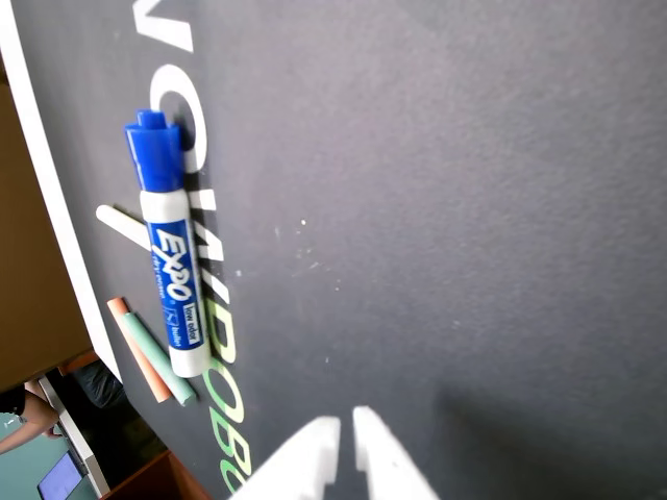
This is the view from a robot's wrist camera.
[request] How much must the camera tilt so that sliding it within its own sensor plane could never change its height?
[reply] 46°
